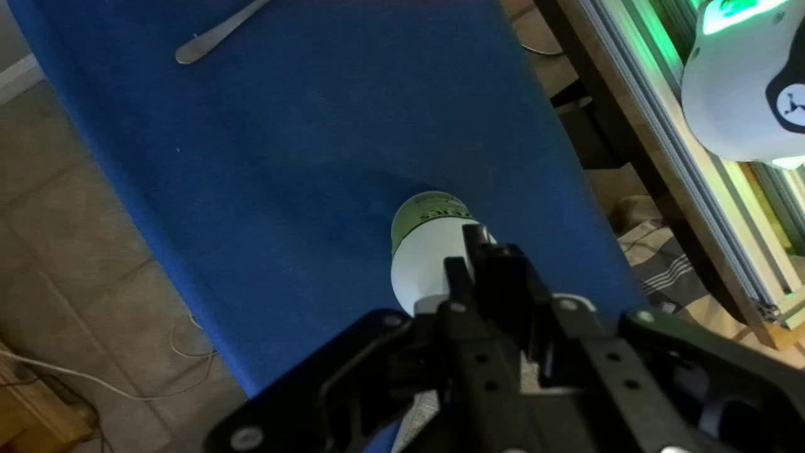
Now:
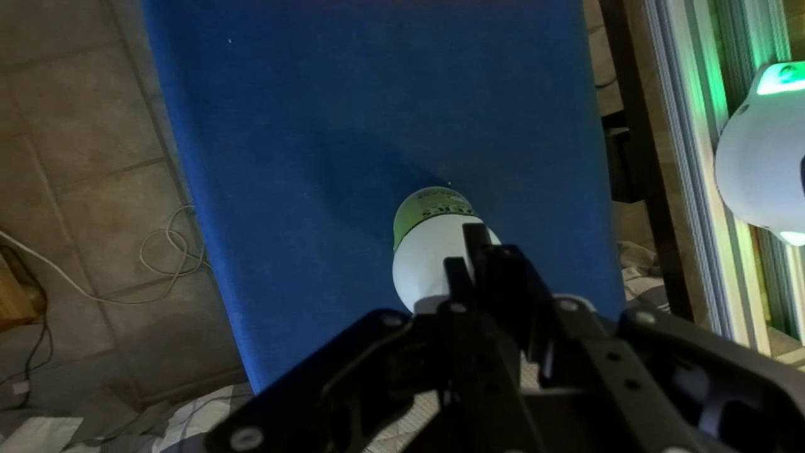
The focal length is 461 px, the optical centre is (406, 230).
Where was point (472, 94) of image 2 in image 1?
[422, 125]
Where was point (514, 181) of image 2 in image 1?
[488, 194]
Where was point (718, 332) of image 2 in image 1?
[742, 273]
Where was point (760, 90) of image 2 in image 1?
[706, 30]
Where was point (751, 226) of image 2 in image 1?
[741, 163]
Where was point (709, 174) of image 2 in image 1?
[681, 126]
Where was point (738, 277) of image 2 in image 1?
[743, 215]
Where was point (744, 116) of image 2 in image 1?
[699, 59]
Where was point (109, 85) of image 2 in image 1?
[98, 195]
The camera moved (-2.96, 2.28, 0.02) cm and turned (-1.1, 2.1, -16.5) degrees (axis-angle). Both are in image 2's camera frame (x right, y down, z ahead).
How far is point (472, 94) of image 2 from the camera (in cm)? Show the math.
In image 1: (422, 125)
Lens distortion: small
Without the rotation = (422, 125) rotated by (1.1, -2.1, 16.5) degrees = (436, 122)
Disparity in x = 436 - 472 = -36 px
Pixels from centre = 436 - 406 = 30 px
Depth = (focal length · move right - pixels from centre · move ahead) / disparity = (461 · (-2.96) - 30 · 0.02) / (-36) = (-1364.56 - 0.6) / (-36) = -1365.16 / (-36) = 37.9 cm
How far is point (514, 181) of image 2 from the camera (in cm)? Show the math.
In image 1: (488, 194)
Lens distortion: small
Without the rotation = (488, 194) rotated by (1.1, -2.1, 16.5) degrees = (479, 208)
Disparity in x = 479 - 514 = -35 px
Pixels from centre = 479 - 406 = 73 px
Depth = (focal length · move right - pixels from centre · move ahead) / disparity = (461 · (-2.96) - 73 · 0.02) / (-35) = (-1364.56 - 1.46) / (-35) = -1366.02 / (-35) = 39.0 cm
